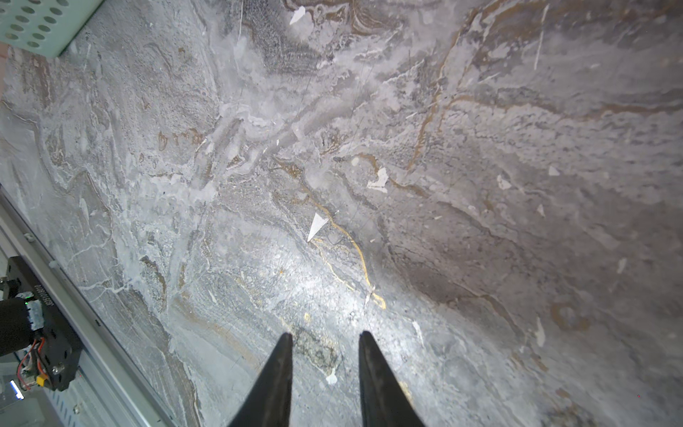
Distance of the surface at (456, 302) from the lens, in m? 0.126 meters.
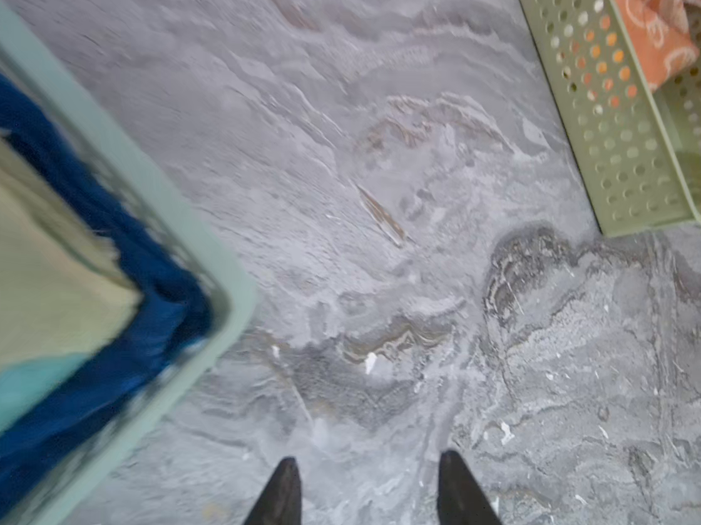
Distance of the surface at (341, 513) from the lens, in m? 0.255 meters.
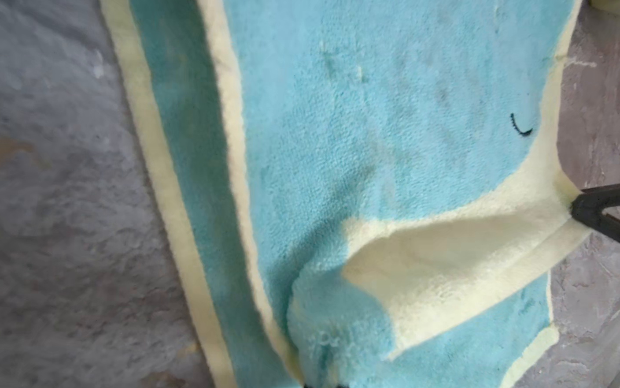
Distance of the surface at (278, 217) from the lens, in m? 0.099 meters.
